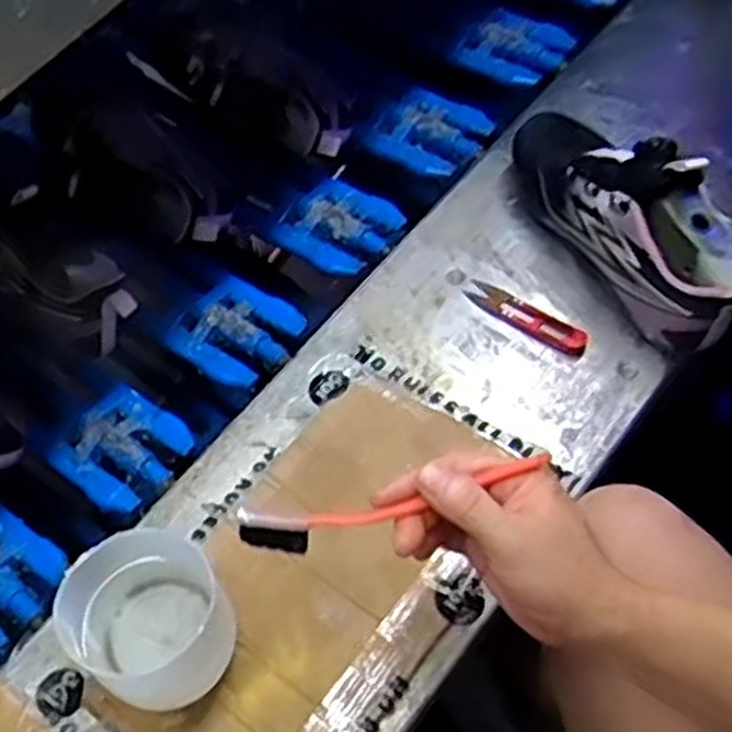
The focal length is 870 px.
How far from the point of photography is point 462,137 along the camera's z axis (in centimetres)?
84.4

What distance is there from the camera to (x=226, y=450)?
63.5cm

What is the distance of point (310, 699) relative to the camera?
0.526 m

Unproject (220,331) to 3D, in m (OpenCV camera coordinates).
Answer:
(-0.122, -0.028, 0.728)

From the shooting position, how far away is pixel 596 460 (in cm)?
61.9

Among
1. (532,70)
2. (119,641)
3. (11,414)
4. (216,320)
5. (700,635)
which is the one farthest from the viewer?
(532,70)

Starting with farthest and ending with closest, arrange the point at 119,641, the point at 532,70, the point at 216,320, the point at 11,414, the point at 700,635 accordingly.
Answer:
1. the point at 532,70
2. the point at 216,320
3. the point at 11,414
4. the point at 119,641
5. the point at 700,635

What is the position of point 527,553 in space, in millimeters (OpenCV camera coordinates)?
(82, 96, 440)

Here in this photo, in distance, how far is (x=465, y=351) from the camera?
2.226 ft

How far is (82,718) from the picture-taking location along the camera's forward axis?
0.522m

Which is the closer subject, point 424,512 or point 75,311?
point 424,512

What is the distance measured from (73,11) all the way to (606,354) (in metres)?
0.438

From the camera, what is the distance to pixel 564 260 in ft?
2.367

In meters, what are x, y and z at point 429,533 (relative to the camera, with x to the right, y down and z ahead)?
(0.035, 0.092, 0.474)

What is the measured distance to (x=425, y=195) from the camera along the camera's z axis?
3.512 ft

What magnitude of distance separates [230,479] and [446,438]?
0.158 meters

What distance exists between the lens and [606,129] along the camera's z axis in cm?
81.3

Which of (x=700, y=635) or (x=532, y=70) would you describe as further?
(x=532, y=70)

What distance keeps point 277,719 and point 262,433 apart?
212mm

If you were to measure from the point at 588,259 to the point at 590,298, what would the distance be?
0.099 ft

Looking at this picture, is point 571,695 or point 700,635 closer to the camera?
point 700,635

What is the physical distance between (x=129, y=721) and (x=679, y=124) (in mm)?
679

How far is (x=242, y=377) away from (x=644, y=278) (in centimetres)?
31.3
